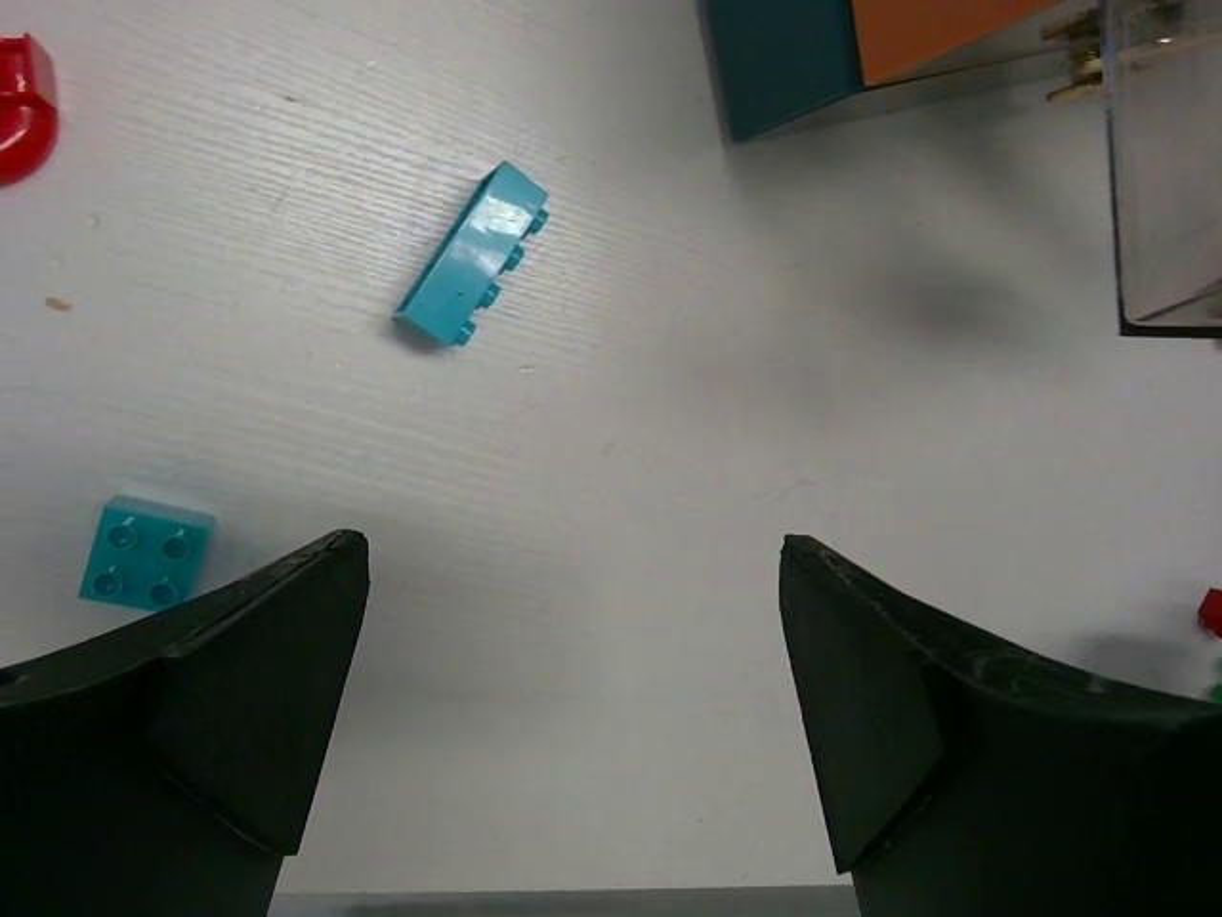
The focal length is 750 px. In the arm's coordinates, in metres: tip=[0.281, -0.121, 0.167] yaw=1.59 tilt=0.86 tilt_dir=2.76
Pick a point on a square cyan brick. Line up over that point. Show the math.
Square cyan brick: pixel (149, 545)
Spot straight below the gripper: (422, 466)
Offset right in the image ≈ -0.091 m
Offset up in the image ≈ -0.020 m
Image right, in the arm's axes = (cos(yaw), sin(yaw)) = (cos(1.59), sin(1.59)) = (-0.019, 1.000)
Image up, in the arm's axes = (-sin(yaw), cos(yaw)) = (-1.000, -0.019)
Move = offset right * image right + offset up * image up = -0.091 * (-0.019, 1.000) + (-0.020) * (-1.000, -0.019) = (0.022, -0.091) m
Target = tip + move = (0.281, -0.121) + (0.022, -0.091) = (0.303, -0.212) m
Distance to move = sqrt(0.022^2 + (-0.091)^2) = 0.094 m
Lined up to begin with (within 0.02 m)? 0.094 >= 0.02, so no
